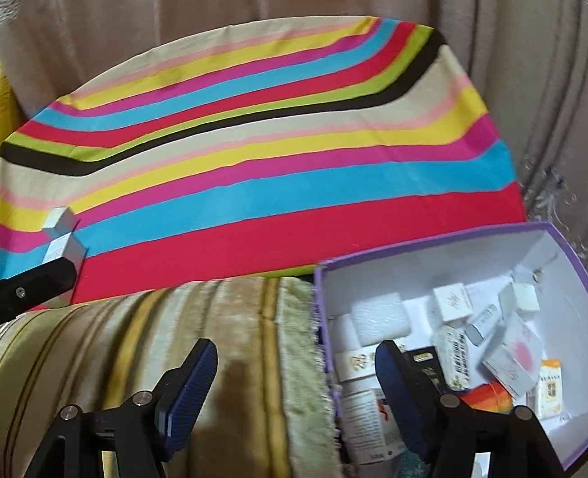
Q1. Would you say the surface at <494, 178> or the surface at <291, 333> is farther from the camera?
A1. the surface at <494, 178>

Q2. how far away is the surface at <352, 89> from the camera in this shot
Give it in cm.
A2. 47.0 cm

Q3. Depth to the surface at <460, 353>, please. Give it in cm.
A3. 22.9 cm

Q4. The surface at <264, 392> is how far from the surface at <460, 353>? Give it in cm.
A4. 21.7 cm

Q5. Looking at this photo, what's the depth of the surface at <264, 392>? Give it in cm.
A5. 12.2 cm

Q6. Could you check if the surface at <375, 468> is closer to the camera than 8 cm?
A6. no

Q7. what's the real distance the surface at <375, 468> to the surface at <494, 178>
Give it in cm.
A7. 36.1 cm

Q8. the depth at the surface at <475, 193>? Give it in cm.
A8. 27.3 cm

